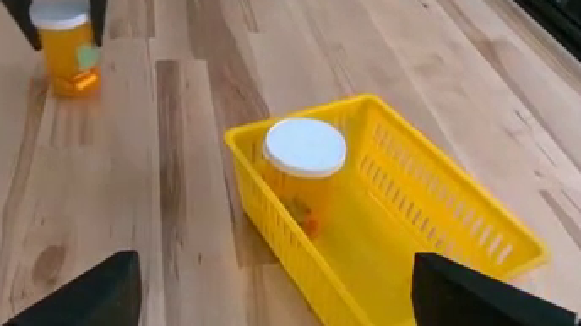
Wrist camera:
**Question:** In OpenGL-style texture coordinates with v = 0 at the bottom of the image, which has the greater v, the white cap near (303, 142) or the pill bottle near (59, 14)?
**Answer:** the pill bottle

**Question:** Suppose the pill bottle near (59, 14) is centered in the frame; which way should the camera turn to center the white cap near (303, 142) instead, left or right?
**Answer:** right

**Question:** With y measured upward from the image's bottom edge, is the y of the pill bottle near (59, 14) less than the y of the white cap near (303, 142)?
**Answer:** no

